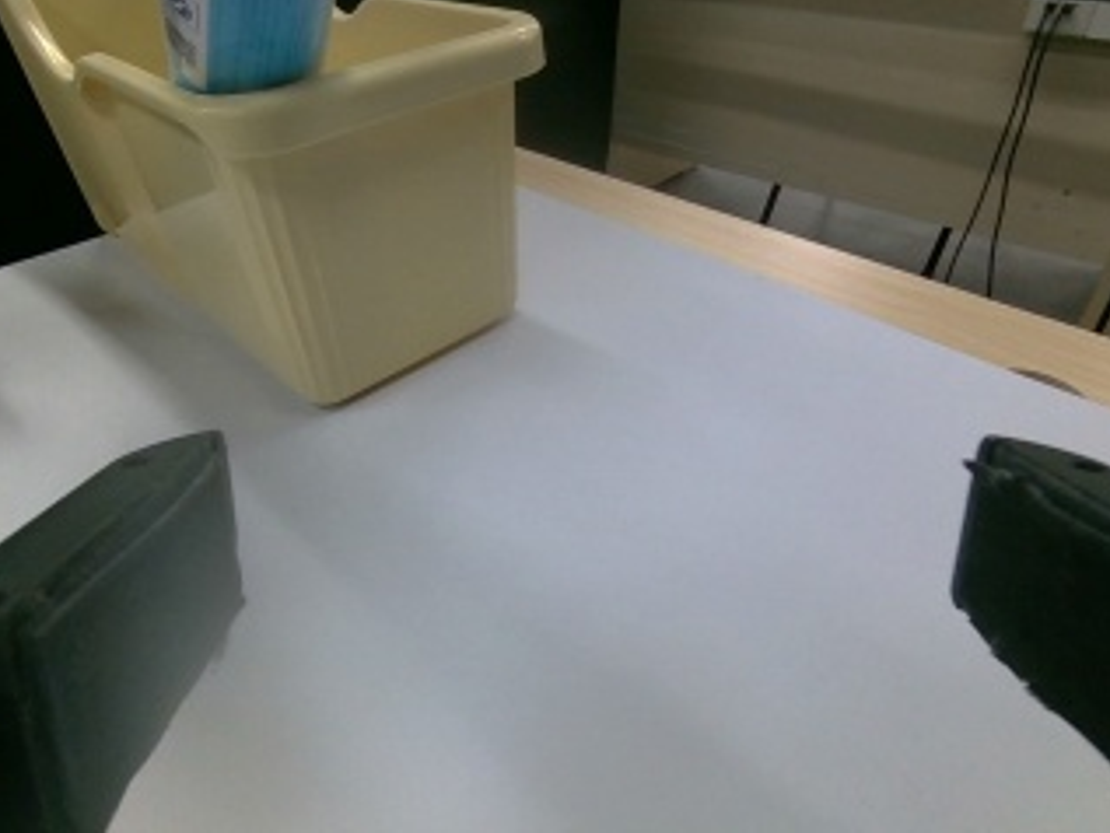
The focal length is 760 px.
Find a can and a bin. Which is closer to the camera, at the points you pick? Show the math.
Can: at (246, 36), depth ≈ 26.1 cm
Bin: at (330, 204), depth ≈ 31.5 cm
Compare the depths: 26.1 < 31.5
Closer: can
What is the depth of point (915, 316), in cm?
45.0
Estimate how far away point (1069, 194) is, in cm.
122.6
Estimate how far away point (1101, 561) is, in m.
0.069
